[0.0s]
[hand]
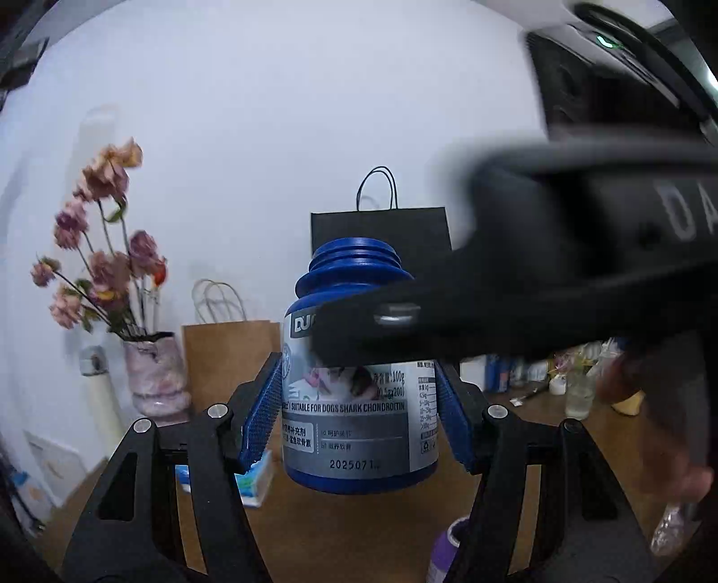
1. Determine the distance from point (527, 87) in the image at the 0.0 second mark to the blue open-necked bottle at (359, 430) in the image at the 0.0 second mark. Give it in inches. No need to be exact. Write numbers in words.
Fifty-four inches
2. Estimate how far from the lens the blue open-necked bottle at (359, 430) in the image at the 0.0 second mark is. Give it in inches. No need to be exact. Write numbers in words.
Three inches
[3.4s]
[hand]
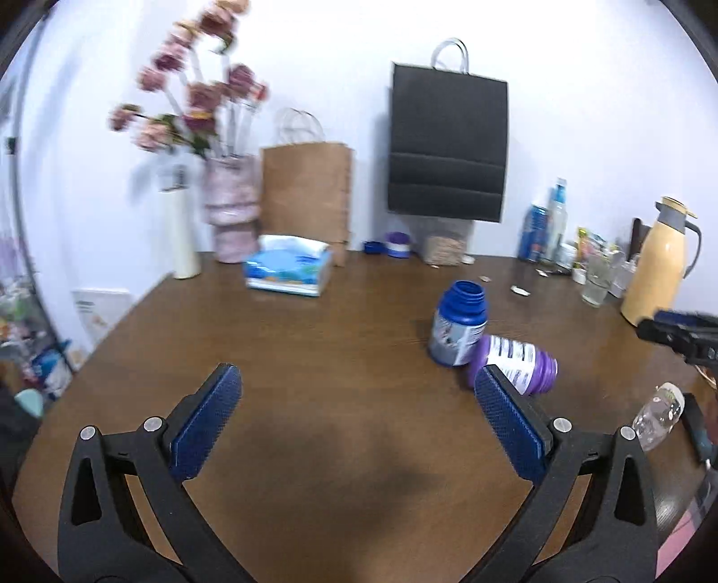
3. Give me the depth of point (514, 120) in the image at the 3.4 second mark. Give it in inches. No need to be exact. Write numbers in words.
Twenty-two inches
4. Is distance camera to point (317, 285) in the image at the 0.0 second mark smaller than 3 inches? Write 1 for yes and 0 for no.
0
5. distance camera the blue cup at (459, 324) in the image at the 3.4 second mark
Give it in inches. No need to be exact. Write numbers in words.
Twelve inches
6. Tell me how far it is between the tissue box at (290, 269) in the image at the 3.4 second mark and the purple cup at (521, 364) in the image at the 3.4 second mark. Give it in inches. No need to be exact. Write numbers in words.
Fourteen inches
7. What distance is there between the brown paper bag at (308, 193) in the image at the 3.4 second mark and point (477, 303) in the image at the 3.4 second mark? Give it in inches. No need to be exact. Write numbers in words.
Sixteen inches
